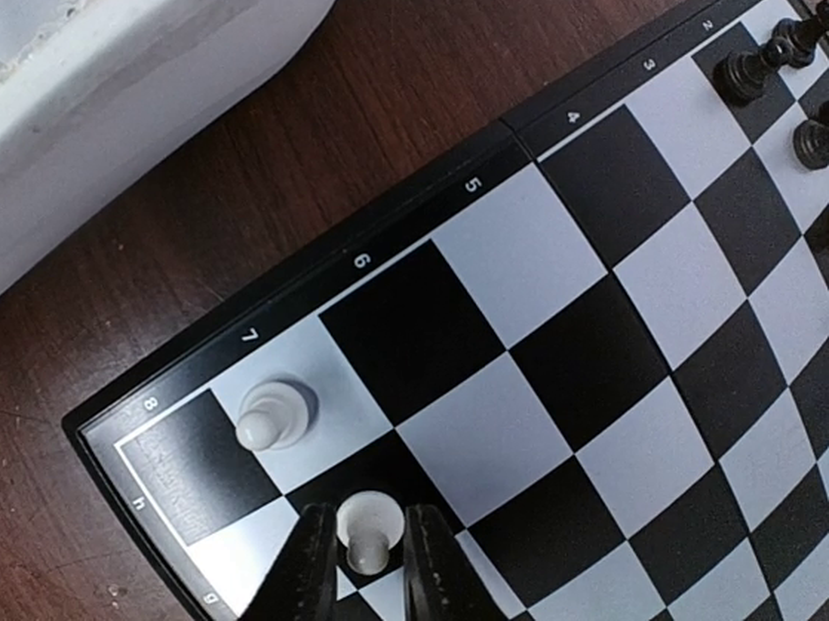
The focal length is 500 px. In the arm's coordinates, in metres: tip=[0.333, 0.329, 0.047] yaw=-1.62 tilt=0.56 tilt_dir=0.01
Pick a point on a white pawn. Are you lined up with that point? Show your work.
White pawn: at (364, 517)
Spot straight below the gripper: (371, 516)
Offset right in the image ≈ -0.002 m
Offset up in the image ≈ -0.002 m
Image right, in the arm's axes = (cos(yaw), sin(yaw)) = (cos(-1.62), sin(-1.62)) = (-0.049, -0.999)
Image up, in the arm's axes = (-sin(yaw), cos(yaw)) = (0.999, -0.049)
Move = offset right × image right + offset up × image up = -0.002 × (-0.049, -0.999) + (-0.002) × (0.999, -0.049) = (-0.002, 0.002) m
Target = tip + move = (0.333, 0.329) + (-0.002, 0.002) = (0.331, 0.331) m
Length of the move = √((-0.002)² + 0.002²) = 0.003 m
Lined up (within 0.02 m)? 0.003 < 0.02, so yes
